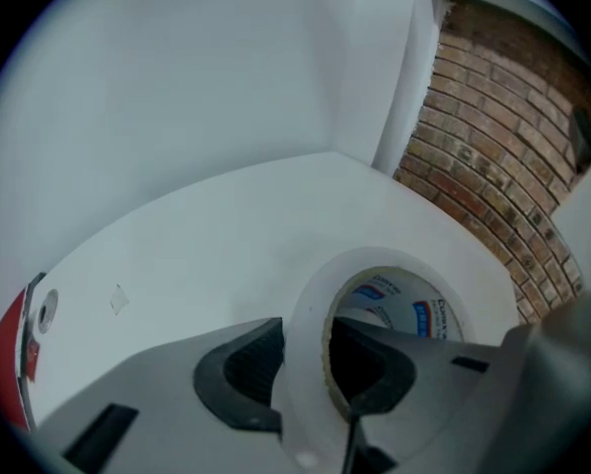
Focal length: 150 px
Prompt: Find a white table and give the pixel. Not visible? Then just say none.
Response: (209, 246)

